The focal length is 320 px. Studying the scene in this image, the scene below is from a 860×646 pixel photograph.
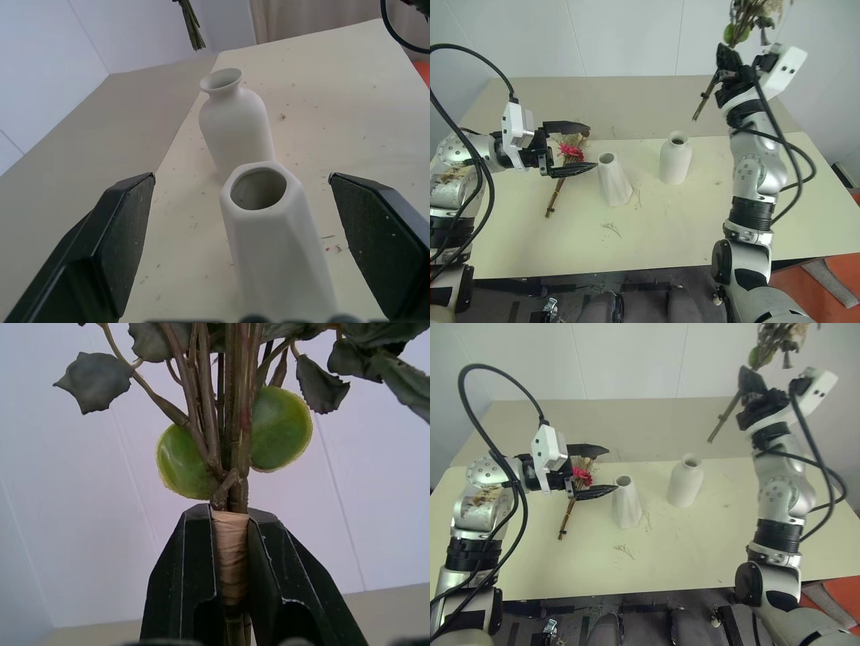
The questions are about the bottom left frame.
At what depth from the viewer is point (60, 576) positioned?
2.643 feet

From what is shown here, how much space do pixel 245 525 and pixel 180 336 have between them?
0.058 m

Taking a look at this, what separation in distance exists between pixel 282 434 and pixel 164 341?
4.7 cm

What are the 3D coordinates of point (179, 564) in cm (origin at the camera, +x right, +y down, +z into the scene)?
(-0.8, 1.7, 6.7)

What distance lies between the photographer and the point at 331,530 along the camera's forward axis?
0.592 metres

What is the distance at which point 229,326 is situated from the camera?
90mm

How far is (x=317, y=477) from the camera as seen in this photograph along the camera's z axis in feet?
1.915

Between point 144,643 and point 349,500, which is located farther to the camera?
point 349,500

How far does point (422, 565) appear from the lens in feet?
1.844

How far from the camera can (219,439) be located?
9.3cm

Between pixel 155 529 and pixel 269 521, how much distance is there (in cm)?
63.9

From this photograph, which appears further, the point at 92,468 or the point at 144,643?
the point at 92,468

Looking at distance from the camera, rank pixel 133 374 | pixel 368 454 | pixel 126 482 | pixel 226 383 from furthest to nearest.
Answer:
pixel 126 482 → pixel 368 454 → pixel 133 374 → pixel 226 383

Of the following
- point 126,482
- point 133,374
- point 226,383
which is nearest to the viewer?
point 226,383

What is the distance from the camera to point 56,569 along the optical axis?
31.64 inches

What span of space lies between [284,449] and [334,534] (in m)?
0.535

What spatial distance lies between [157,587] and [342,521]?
57.5 cm

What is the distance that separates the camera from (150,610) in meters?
0.060

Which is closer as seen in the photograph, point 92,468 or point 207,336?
point 207,336

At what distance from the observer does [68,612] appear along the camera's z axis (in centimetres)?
81.8

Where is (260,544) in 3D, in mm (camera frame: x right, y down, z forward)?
(10, 14, 74)

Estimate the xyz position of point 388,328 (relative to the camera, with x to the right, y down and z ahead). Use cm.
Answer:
(5.6, -5.0, 10.5)

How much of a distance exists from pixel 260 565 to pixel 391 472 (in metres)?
0.561
